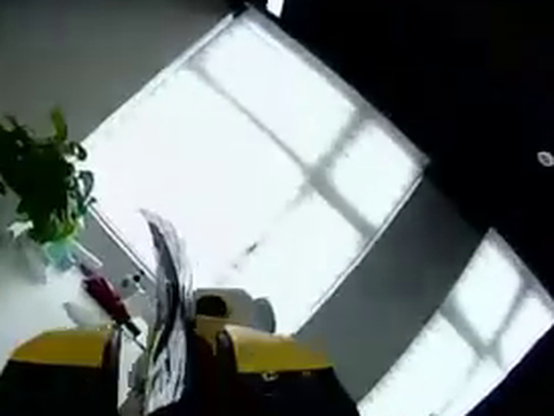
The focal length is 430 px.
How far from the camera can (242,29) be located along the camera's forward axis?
9.512 feet

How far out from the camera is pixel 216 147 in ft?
8.85

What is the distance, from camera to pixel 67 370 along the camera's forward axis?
84 millimetres

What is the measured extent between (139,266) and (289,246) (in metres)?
0.92

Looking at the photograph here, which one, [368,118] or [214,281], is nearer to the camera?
[214,281]

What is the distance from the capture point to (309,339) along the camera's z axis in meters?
2.52

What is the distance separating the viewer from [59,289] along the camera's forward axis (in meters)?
1.15

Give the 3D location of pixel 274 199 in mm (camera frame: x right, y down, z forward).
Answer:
(-13, -50, 2701)

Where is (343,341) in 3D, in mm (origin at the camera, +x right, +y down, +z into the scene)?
(440, 827, 2556)

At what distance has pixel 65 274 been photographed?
134.1 cm

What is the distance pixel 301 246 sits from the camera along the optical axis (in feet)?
8.78

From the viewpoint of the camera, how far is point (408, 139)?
9.493ft

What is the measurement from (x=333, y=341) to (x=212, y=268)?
2.886ft

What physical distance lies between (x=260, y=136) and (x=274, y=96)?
313mm

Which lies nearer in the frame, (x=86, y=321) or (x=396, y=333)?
(x=86, y=321)

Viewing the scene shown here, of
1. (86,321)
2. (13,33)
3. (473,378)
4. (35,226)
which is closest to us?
(35,226)

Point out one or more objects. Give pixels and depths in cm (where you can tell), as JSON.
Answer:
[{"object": "green potted plant", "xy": [35, 179], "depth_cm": 95.5}, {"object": "thin flat printed sachet", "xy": [165, 329]}]

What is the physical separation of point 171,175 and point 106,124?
53.2 cm
